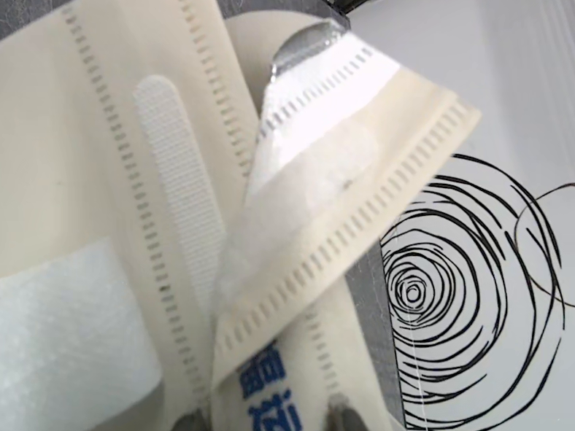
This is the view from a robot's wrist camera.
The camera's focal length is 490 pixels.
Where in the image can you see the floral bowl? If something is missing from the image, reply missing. missing
